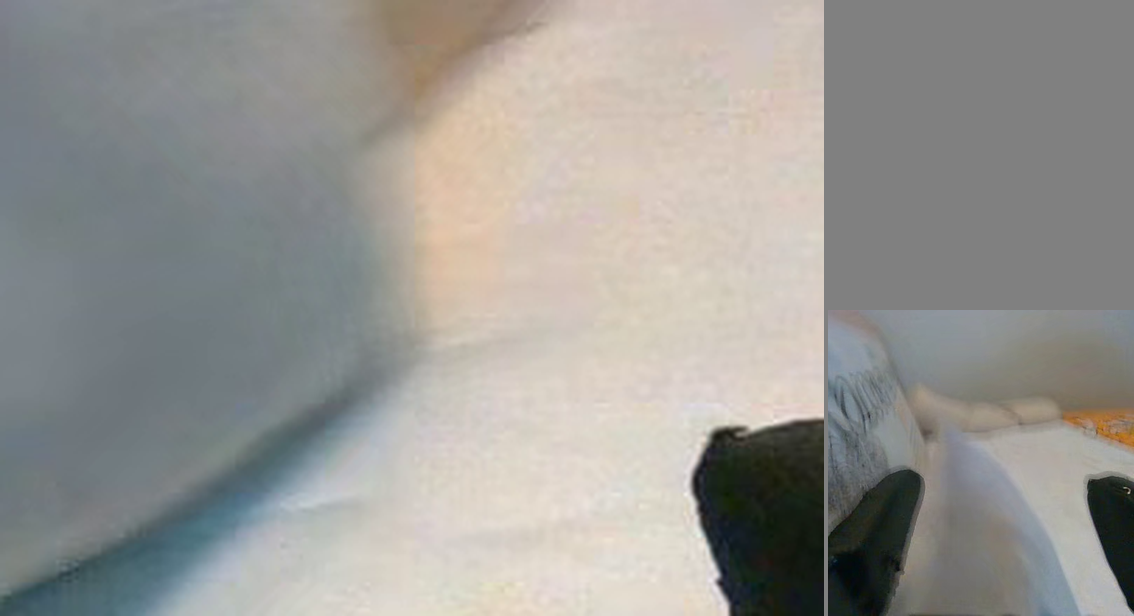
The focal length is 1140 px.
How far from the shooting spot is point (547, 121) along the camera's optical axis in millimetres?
665

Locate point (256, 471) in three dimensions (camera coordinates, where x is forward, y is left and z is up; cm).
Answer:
(40.1, 5.5, -5.9)

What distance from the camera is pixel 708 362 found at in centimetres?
45.7

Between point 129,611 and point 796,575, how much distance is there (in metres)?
0.293

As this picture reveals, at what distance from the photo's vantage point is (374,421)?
42.6 cm

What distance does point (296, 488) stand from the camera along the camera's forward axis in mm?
394

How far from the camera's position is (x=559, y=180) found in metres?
0.593

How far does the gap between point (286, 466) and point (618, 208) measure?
240 millimetres

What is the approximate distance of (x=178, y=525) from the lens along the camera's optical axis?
0.379 metres

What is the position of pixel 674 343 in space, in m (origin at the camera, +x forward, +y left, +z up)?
(0.469, -0.101, -0.014)

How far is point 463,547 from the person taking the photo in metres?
0.370

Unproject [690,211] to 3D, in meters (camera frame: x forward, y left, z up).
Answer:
(0.565, -0.129, 0.045)

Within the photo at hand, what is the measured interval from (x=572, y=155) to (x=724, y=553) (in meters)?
0.532

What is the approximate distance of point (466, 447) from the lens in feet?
1.355

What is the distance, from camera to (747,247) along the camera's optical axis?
53.5 cm

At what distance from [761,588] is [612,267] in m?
0.433

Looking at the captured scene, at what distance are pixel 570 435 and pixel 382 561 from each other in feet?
0.298

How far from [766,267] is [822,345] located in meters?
0.062
